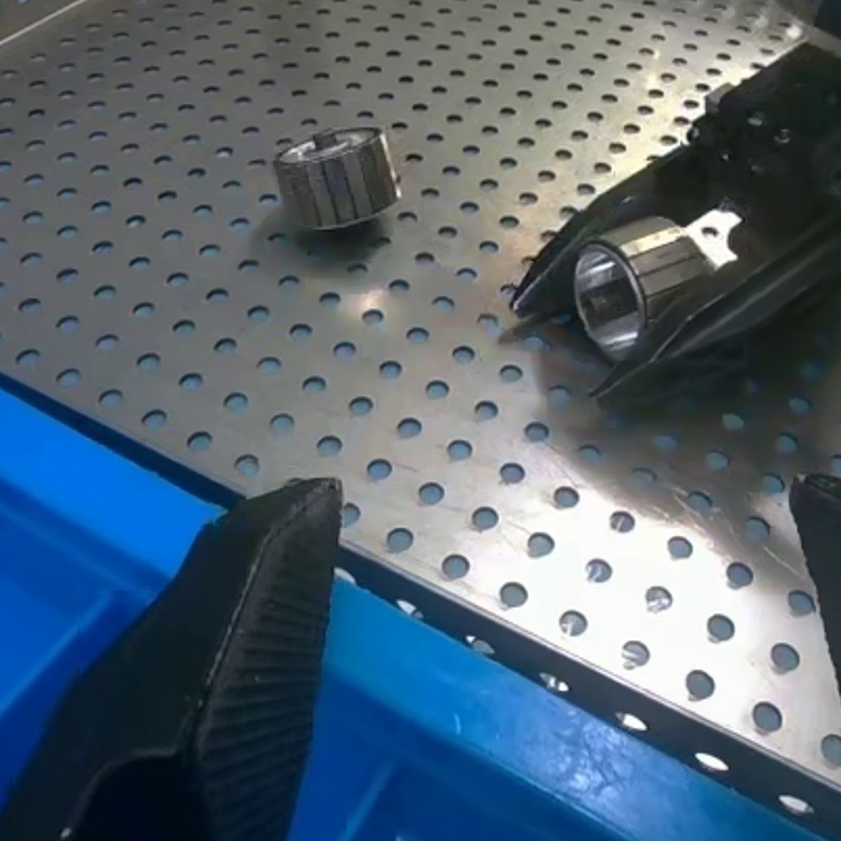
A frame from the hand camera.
- required jaw opening for the metal roller seen at column 339, row 178: 4 centimeters
- the metal roller seen at column 339, row 178 distance from viewpoint: 25 centimeters
